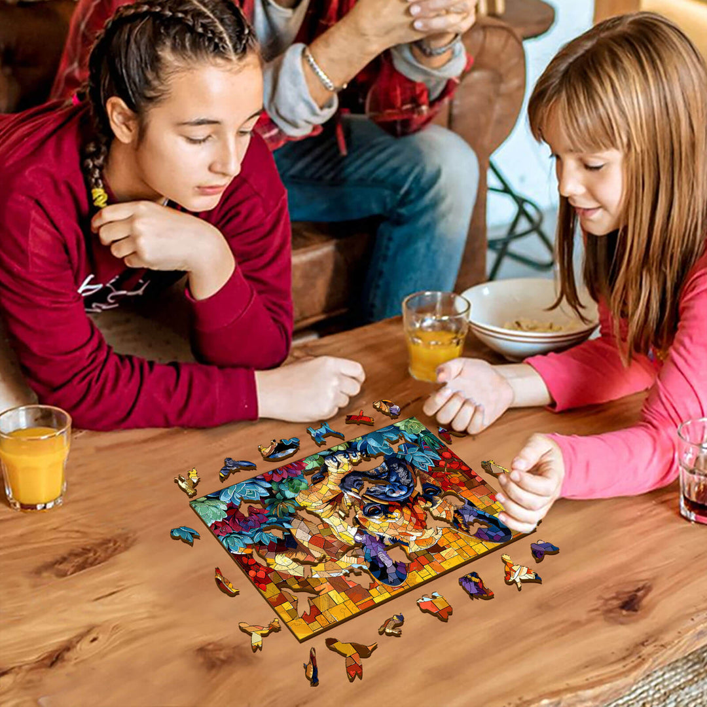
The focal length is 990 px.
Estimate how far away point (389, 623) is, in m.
0.989
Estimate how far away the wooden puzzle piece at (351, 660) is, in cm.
95.6
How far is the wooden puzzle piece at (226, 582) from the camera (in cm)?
104.1
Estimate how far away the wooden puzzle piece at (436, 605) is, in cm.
101.6
